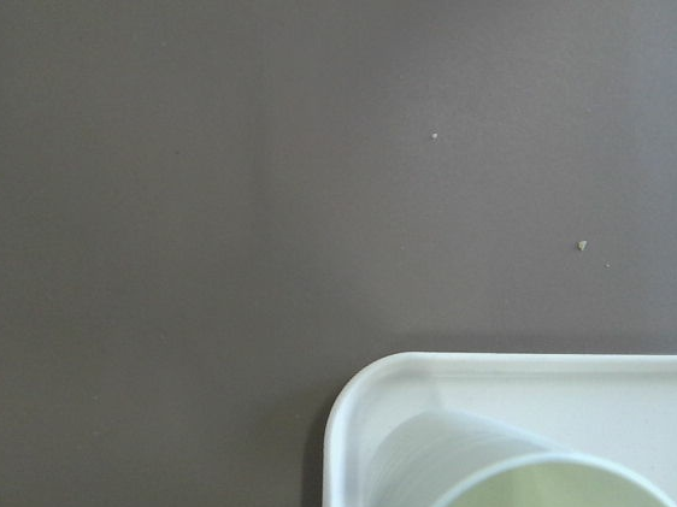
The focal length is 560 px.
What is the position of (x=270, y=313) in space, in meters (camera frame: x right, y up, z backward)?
(-0.028, -0.024, -0.226)

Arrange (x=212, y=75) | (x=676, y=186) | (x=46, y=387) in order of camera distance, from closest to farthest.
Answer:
(x=46, y=387), (x=212, y=75), (x=676, y=186)

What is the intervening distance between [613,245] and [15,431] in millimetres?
260

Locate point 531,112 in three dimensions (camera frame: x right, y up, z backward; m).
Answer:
(0.090, 0.066, -0.261)

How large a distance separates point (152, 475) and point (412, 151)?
16.9 cm

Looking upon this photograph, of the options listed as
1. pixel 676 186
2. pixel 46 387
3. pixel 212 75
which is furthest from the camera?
pixel 676 186

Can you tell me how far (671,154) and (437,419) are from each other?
17.1 centimetres

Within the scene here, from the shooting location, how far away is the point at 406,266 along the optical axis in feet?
0.785

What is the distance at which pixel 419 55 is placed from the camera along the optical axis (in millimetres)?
256

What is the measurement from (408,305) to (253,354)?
0.222ft

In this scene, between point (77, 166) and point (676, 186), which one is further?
point (676, 186)

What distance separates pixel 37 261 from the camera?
21.5 cm

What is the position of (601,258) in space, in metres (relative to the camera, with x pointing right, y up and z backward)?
(0.119, -0.002, -0.255)

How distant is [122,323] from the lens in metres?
0.216

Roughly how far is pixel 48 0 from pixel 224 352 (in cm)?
16.4

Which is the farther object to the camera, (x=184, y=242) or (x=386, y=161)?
(x=386, y=161)

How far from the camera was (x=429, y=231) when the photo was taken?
243 millimetres

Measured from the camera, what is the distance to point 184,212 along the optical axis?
22.7 cm

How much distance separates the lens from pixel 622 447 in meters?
0.241

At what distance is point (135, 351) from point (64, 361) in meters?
0.026

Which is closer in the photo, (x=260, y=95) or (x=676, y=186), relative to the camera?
(x=260, y=95)

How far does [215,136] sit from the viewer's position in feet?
0.769

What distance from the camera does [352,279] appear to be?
0.234 meters
